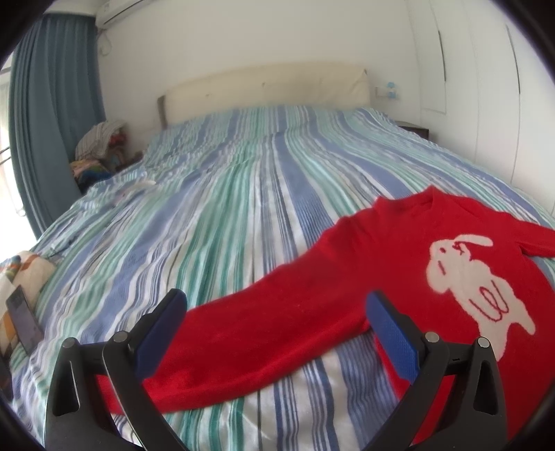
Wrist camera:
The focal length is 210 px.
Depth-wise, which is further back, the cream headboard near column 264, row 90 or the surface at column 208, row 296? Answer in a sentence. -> The cream headboard near column 264, row 90 is further.
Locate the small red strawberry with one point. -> I can't see the small red strawberry here.
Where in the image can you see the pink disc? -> I don't see a pink disc.
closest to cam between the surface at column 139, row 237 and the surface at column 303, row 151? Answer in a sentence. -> The surface at column 139, row 237 is closest.
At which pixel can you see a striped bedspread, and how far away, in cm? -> column 225, row 208, 40.8 centimetres
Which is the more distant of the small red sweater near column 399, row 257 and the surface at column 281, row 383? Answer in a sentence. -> The more distant is the small red sweater near column 399, row 257.
